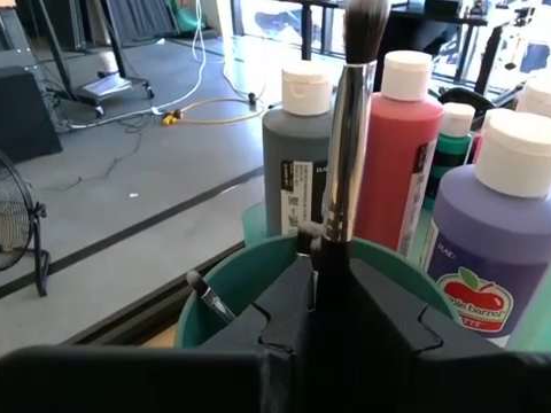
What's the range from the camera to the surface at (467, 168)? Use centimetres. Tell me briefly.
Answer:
Depth: 14.8 centimeters.
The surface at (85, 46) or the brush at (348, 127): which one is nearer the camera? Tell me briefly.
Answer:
The brush at (348, 127), it seems.
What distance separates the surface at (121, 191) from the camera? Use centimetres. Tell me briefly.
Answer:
Depth: 195.1 centimeters.
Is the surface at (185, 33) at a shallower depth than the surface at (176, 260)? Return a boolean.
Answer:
false
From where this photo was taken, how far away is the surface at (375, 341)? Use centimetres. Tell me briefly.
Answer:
Roughly 7.6 centimeters.
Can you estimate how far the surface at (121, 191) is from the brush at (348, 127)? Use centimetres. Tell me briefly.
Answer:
The distance is about 204.2 centimeters.
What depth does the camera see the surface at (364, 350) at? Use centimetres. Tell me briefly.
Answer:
Roughly 8.4 centimeters.
